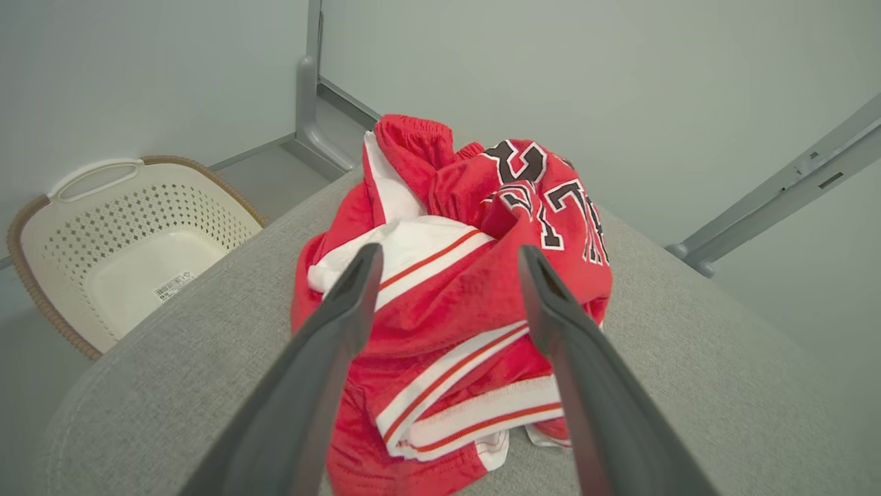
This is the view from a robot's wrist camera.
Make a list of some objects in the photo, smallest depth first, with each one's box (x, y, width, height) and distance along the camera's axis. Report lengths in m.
1. red jacket: [292, 116, 320, 380], 0.183 m
2. white plastic basket: [9, 156, 253, 202], 0.522 m

